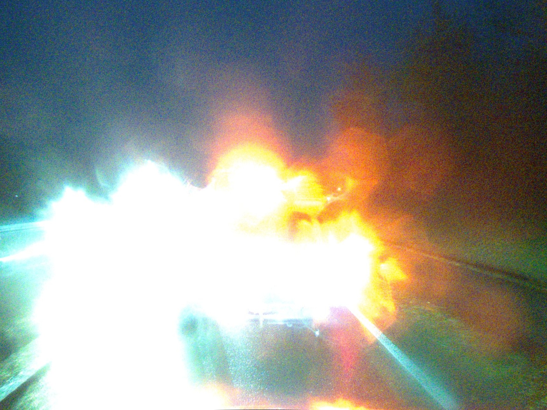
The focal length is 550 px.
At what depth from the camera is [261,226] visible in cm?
528

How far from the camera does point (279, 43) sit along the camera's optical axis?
5.14 m

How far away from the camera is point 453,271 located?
11.9 m

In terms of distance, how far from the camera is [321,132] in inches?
209

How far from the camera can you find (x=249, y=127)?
17.1 ft

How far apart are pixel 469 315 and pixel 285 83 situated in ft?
12.6

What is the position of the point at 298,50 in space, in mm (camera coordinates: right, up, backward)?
(237, 1384, -5194)

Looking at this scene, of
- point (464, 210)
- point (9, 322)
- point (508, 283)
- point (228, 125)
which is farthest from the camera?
point (464, 210)

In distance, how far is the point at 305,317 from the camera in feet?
17.3

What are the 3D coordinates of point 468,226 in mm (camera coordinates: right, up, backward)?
(6877, -705, -19668)

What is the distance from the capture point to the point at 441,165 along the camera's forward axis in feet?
83.2

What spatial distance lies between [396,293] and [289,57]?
185 inches

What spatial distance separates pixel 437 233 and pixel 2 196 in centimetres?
2917

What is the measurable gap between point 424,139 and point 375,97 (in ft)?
31.0

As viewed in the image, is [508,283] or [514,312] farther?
[508,283]

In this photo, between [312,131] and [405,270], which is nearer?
[312,131]

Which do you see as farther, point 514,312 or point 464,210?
point 464,210

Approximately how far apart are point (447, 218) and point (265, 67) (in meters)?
18.8

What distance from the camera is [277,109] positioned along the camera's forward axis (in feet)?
17.4

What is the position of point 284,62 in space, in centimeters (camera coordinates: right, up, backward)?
(10, 125, -506)

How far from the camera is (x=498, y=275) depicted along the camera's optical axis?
11495 mm

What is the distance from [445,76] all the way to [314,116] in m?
20.8

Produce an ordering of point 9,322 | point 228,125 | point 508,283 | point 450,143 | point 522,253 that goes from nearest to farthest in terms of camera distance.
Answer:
point 228,125 < point 9,322 < point 508,283 < point 522,253 < point 450,143
